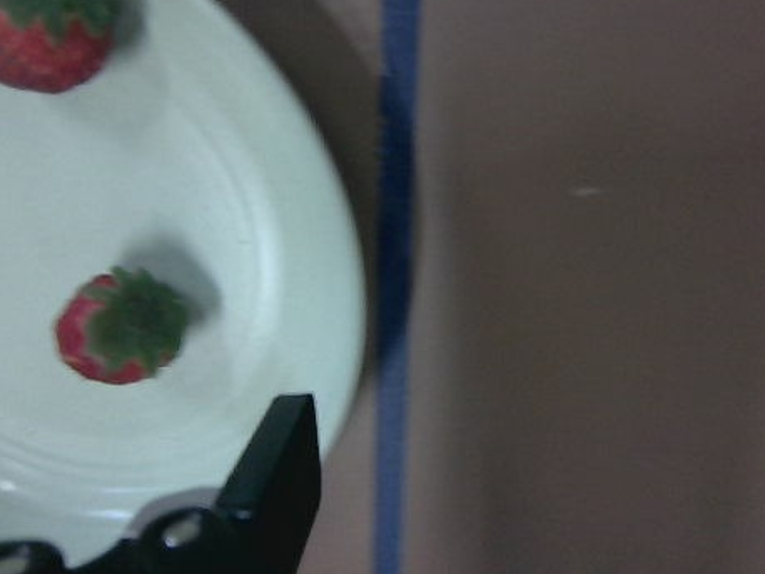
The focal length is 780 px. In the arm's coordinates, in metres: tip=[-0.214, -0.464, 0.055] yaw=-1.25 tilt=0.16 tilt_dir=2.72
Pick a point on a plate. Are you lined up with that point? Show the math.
Plate: pixel (246, 214)
Going straight down, the gripper lands at: (561, 305)
Offset right in the picture ≈ -0.082 m
Offset up in the picture ≈ 0.026 m
Picture right, in the arm's axes = (cos(yaw), sin(yaw)) = (cos(-1.25), sin(-1.25)) = (0.315, -0.949)
Picture up, in the arm's axes = (-sin(yaw), cos(yaw)) = (0.949, 0.315)
Move = offset right * picture right + offset up * picture up = -0.082 * (0.315, -0.949) + 0.026 * (0.949, 0.315) = (-0.001, 0.086) m
Target = tip + move = (-0.214, -0.464) + (-0.001, 0.086) = (-0.215, -0.378) m
Distance to move = sqrt((-0.001)^2 + 0.086^2) = 0.086 m
Lined up (within 0.02 m)? 0.086 >= 0.02, so no
